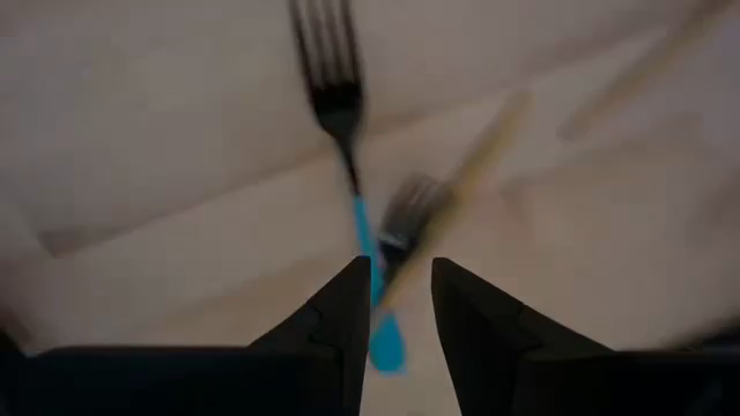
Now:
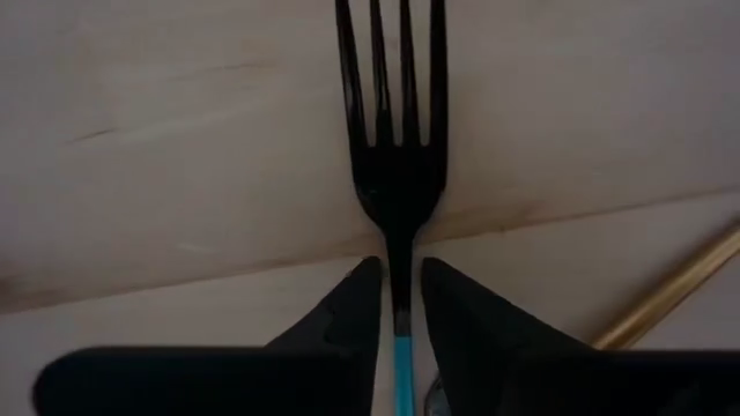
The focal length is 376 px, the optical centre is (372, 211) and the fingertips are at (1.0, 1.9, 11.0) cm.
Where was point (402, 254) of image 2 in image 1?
[347, 146]
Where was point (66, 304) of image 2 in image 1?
[112, 240]
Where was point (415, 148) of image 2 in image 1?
[346, 87]
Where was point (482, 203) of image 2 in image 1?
[388, 111]
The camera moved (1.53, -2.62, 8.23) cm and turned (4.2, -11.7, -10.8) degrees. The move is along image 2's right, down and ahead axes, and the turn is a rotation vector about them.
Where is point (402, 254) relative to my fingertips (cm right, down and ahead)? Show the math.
Same point in image 1: (347, 146)
Lens distortion: small
With the camera's turn undone = (347, 146) rotated by (-4.2, 11.7, 10.8) degrees = (434, 177)
Parallax in y = 177 - 254 = -77 px
Pixels from centre = 177 - 211 = -34 px
Depth = (focal length × move down - pixels from centre × move ahead) / parallax = (376 × (-2.62) - (-34) × 8.23) / (-77) = (-985.12 - (-279.82)) / (-77) = -705.3 / (-77) = 9.2 cm
Right of the camera = (x - centre x) × depth / focal length = (402 - 372) × 9.2 / 376 = 0.7 cm
Down from the camera = (y - centre y) × depth / focal length = (254 - 211) × 9.2 / 376 = 1.1 cm
From the fingertips = (right, down, depth) - fingertips = (0.7, 1.1, 9.2) - (1.0, 1.9, 11.0) = (-0.3, -0.8, -1.8) cm
Between the fingers? maybe
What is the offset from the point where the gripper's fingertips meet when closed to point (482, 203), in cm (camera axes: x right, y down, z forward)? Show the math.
Same point in image 1: (388, 111)
Lens distortion: small
With the camera's turn undone = (388, 111) rotated by (-4.2, 11.7, 10.8) degrees = (482, 149)
Parallax in y = 149 - 203 = -54 px
Pixels from centre = 149 - 211 = -62 px
Depth = (focal length × move down - pixels from centre × move ahead) / parallax = (376 × (-2.62) - (-62) × 8.23) / (-54) = (-985.12 - (-510.26)) / (-54) = -474.86 / (-54) = 8.8 cm
Right of the camera = (x - centre x) × depth / focal length = (482 - 372) × 8.8 / 376 = 2.6 cm
Down from the camera = (y - centre y) × depth / focal length = (203 - 211) × 8.8 / 376 = -0.2 cm
From the fingertips = (right, down, depth) - fingertips = (2.6, -0.2, 8.8) - (1.0, 1.9, 11.0) = (1.6, -2.1, -2.2) cm
Between the fingers? no
